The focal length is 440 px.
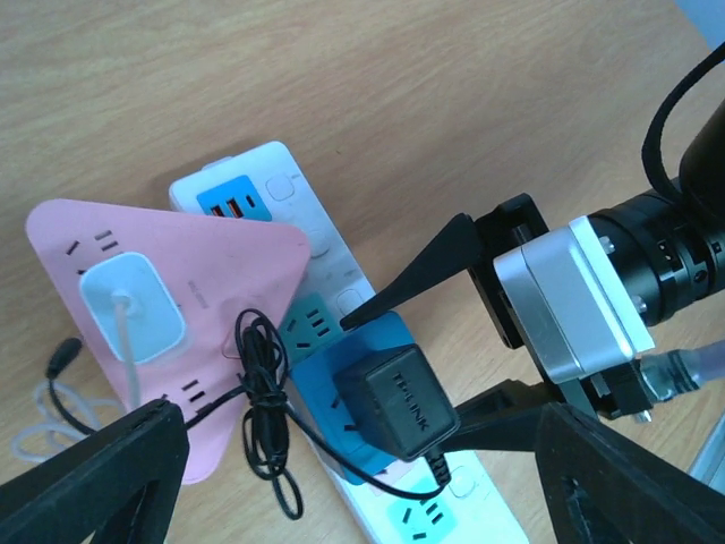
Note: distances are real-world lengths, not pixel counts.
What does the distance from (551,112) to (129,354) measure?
40.8 centimetres

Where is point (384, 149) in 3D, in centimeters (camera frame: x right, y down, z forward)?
(2.0, -9.3, 34.5)

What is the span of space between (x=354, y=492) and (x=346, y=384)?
0.305 feet

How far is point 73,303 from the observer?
20.0cm

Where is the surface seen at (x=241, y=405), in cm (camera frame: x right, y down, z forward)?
(-5.7, 6.6, 21.4)

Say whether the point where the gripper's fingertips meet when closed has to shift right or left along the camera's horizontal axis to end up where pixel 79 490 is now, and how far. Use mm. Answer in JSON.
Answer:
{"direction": "left", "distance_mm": 42}

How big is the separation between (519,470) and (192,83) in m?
0.356

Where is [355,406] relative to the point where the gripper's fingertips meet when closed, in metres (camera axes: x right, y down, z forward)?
(-0.002, 0.025, 0.095)

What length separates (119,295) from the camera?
0.551 feet

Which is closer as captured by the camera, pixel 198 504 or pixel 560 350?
pixel 560 350

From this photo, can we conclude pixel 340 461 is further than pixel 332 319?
No

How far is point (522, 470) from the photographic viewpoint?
312 mm

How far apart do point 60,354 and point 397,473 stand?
198 millimetres

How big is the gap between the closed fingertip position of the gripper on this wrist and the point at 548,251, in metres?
0.101

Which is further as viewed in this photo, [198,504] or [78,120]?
[78,120]

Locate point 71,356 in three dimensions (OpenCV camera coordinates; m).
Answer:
(-0.158, 0.048, 0.243)

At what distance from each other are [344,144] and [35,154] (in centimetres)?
19.8

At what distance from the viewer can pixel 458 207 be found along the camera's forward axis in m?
0.353

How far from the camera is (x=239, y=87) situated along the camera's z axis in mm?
318

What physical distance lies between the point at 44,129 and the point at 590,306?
0.312 m

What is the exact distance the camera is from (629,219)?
0.638ft

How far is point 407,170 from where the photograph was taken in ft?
1.137

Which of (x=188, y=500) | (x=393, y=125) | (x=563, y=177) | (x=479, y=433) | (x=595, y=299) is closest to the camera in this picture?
(x=595, y=299)

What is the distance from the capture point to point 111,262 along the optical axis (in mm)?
170

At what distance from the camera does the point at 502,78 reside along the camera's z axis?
1.334 ft

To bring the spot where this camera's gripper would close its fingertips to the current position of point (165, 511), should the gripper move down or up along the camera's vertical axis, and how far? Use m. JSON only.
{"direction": "down", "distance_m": 0.017}

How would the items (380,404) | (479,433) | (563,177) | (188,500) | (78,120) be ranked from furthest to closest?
1. (563,177)
2. (78,120)
3. (188,500)
4. (479,433)
5. (380,404)
